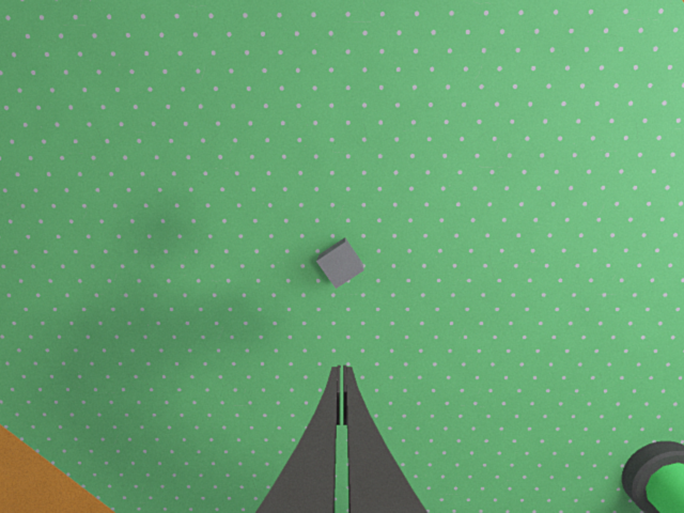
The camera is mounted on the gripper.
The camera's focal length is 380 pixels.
How far does the camera sit from the cube seen at (340, 263)?
=> Somewhere near 37.0 cm.
Report the depth value at the spot at pixel (181, 468).
=> Looks like 45.7 cm.
Is distance camera to the spot at pixel (347, 308) smaller than 100 cm?
=> yes
Please report the distance between the lens and the spot at pixel (207, 20).
=> The camera is 35.9 cm from the spot at pixel (207, 20).
Find the depth of the spot at pixel (571, 412).
=> Its depth is about 43.7 cm.
Camera distance of the spot at pixel (503, 206)?
=> Around 39.1 cm.
